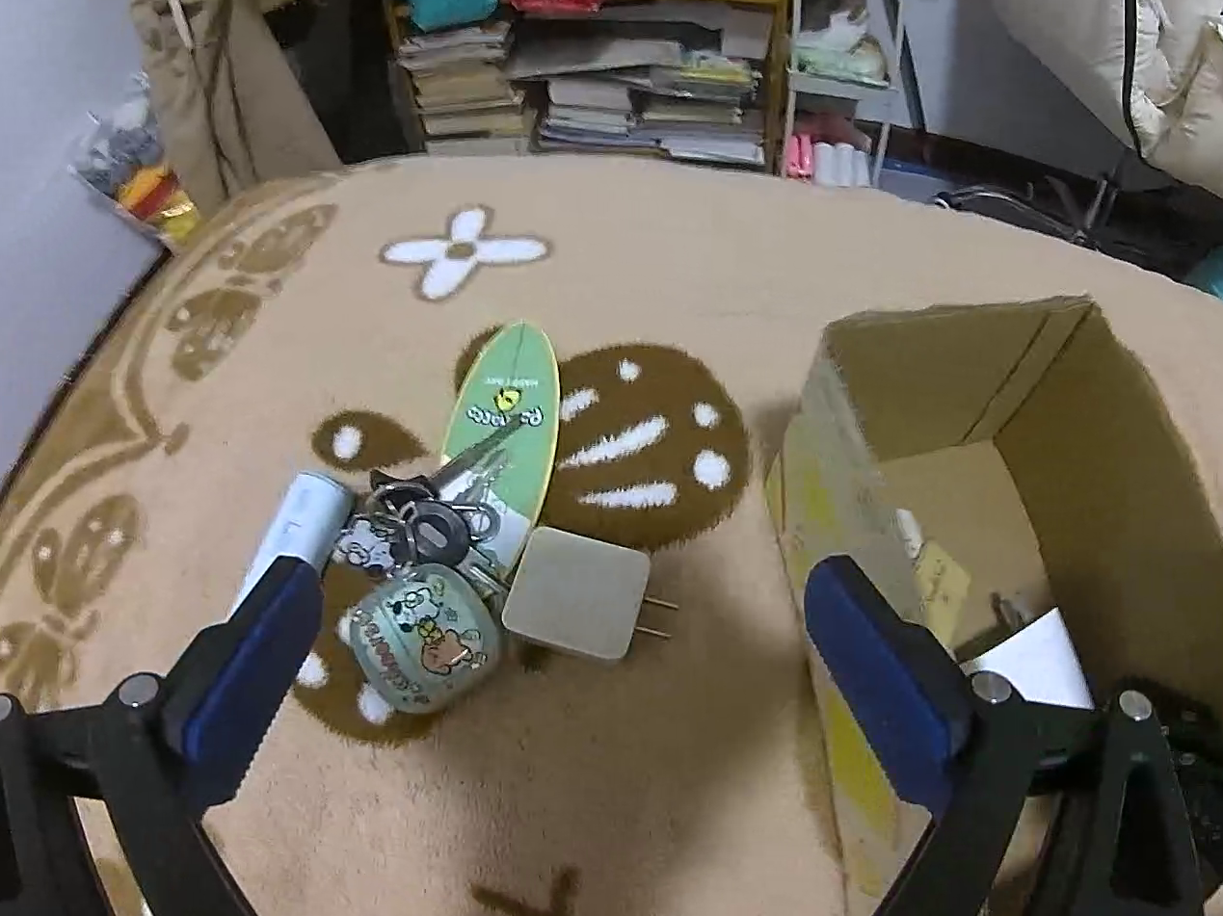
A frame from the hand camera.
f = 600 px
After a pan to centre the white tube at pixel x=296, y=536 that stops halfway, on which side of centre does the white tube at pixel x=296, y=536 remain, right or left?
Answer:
left
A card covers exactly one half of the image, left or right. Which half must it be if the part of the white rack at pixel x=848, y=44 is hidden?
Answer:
right
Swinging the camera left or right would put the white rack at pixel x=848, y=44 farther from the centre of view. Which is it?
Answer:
left
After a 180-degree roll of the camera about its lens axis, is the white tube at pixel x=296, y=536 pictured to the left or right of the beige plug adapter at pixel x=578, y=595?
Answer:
right
